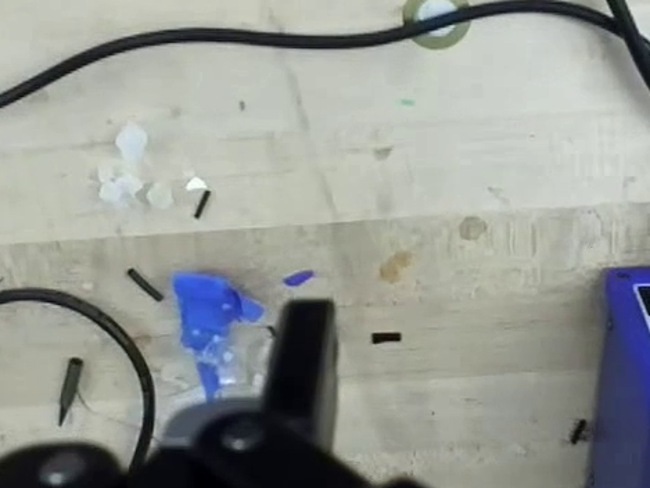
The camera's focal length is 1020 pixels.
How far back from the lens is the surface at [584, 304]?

approximately 18.5 in

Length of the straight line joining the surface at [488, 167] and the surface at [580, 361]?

approximately 4.7 in

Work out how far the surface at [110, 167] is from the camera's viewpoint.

approximately 17.3 in

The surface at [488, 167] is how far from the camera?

approximately 17.0 in

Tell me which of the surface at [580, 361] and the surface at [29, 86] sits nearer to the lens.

the surface at [29, 86]

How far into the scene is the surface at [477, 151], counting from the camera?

approximately 16.9 in

